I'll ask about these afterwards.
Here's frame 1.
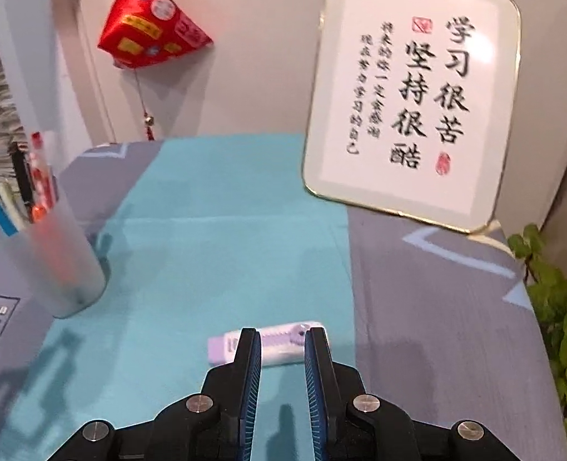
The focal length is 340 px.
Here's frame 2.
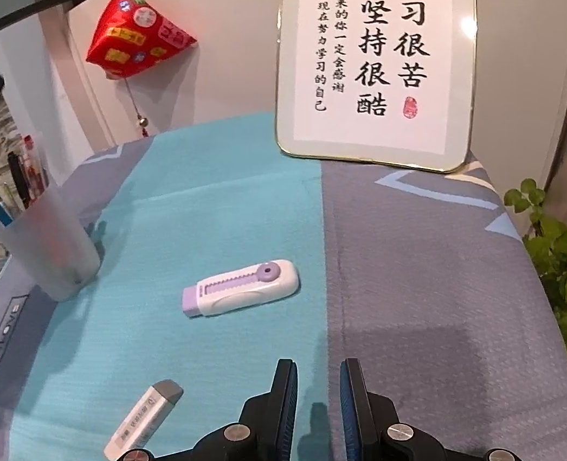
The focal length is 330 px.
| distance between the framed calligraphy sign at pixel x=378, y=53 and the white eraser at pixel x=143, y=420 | 0.341 m |
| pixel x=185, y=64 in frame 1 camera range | 0.600 m |
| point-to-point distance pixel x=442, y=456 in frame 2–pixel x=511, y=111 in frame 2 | 0.749 m |
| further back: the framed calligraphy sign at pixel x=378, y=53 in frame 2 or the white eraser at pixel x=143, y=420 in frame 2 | The framed calligraphy sign |
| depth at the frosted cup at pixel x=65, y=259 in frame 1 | 0.226 m |
